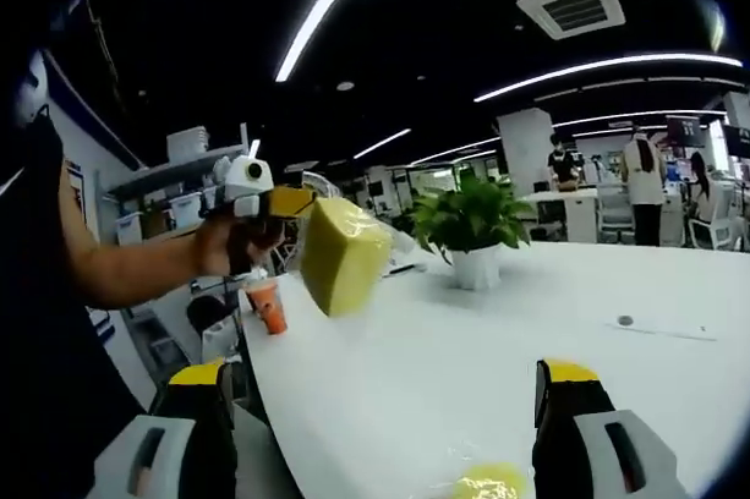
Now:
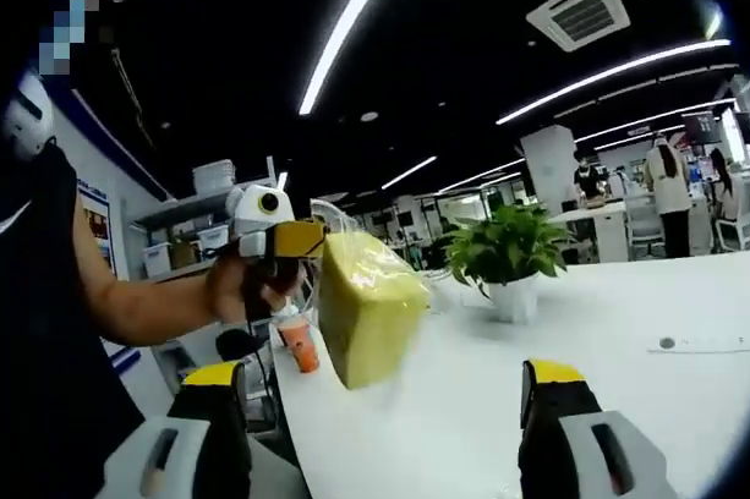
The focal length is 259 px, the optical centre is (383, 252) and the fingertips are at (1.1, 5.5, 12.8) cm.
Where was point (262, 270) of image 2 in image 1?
[252, 229]
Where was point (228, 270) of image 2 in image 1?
[215, 231]
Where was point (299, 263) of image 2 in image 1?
[282, 224]
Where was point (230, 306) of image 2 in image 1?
[216, 262]
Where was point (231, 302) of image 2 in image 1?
[217, 259]
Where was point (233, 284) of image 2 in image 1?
[220, 242]
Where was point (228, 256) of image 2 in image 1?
[216, 217]
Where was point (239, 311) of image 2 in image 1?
[224, 266]
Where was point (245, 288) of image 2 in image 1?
[230, 246]
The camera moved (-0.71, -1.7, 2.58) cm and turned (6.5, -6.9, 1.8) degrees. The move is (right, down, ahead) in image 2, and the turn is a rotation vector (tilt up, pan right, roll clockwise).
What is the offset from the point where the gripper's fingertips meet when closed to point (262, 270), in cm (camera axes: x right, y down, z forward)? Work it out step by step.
Same point in image 1: (252, 229)
Lens distortion: too large to triangulate
Depth by eye ≈ 25.8 cm
Right of the camera ≈ -13.1 cm
Down from the camera ≈ 2.0 cm
Offset = (right, down, depth) - fingertips = (-13.1, 2.0, 25.8) - (1.1, 5.5, 12.8) = (-14.2, -3.5, 13.0) cm
Between the fingers? no
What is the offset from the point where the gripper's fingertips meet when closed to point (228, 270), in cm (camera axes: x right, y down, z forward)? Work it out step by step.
Same point in image 1: (215, 231)
Lens distortion: too large to triangulate
Depth by eye ≈ 25.5 cm
Right of the camera ≈ -17.6 cm
Down from the camera ≈ 2.1 cm
Offset = (right, down, depth) - fingertips = (-17.6, 2.1, 25.5) - (1.1, 5.5, 12.8) = (-18.7, -3.4, 12.7) cm
Between the fingers? no
